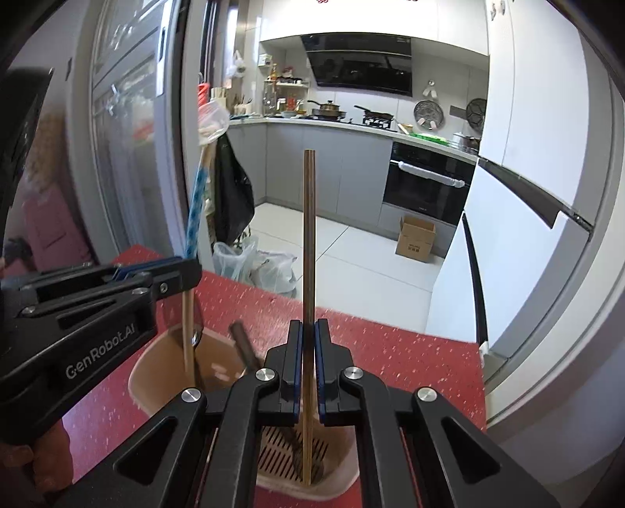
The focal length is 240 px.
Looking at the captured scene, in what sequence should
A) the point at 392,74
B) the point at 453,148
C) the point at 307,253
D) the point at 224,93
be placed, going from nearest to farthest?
the point at 307,253
the point at 453,148
the point at 392,74
the point at 224,93

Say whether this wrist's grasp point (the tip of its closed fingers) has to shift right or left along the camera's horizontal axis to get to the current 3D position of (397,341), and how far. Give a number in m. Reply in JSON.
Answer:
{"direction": "right", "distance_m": 0.132}

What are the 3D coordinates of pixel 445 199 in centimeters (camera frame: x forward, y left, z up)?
(137.5, -92.5, 45.2)

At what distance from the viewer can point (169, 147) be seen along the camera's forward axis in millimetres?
340

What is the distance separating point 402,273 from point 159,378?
4.721 feet

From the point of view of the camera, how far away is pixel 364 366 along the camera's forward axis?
291 millimetres

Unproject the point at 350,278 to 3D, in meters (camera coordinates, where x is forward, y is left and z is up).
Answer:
(1.345, -0.248, -0.063)

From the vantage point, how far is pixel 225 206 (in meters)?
0.75

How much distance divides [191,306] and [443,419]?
144mm

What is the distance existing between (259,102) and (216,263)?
1.86 m

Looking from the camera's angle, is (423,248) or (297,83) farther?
(297,83)

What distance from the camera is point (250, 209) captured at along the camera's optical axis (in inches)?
34.45

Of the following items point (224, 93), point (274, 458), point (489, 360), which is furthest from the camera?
point (224, 93)

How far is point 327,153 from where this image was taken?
5.397 feet

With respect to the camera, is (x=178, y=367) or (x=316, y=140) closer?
(x=178, y=367)

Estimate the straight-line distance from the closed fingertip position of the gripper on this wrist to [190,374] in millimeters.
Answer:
96

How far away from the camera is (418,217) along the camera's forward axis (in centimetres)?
153.3

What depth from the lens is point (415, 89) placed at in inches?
56.19

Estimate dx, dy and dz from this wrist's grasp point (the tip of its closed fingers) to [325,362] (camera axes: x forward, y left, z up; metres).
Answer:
(-0.044, -0.006, 0.001)

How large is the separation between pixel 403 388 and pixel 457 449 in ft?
0.83

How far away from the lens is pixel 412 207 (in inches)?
60.16

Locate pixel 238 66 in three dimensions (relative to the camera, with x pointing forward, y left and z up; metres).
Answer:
(1.539, 0.620, 1.815)

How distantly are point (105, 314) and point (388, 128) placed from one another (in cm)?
195.5

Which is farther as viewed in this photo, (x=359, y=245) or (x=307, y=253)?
(x=359, y=245)

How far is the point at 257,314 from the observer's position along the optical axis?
0.36 meters

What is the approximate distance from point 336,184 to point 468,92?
1.42 metres

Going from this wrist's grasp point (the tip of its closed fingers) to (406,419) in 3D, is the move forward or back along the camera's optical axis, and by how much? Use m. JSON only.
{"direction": "back", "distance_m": 0.069}
